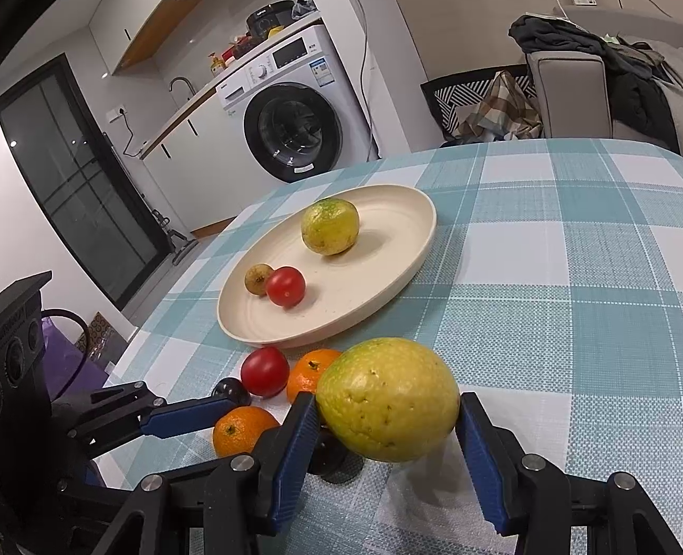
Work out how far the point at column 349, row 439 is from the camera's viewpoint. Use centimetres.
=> around 9.8 centimeters
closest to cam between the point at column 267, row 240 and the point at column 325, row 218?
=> the point at column 325, row 218
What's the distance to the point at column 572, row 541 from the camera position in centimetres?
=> around 6.5 centimeters
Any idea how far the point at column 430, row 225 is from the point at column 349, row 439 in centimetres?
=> around 17.0 centimeters
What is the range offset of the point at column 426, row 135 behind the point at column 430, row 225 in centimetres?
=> around 107.5 centimeters
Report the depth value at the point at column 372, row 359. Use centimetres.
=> around 10.3 centimeters
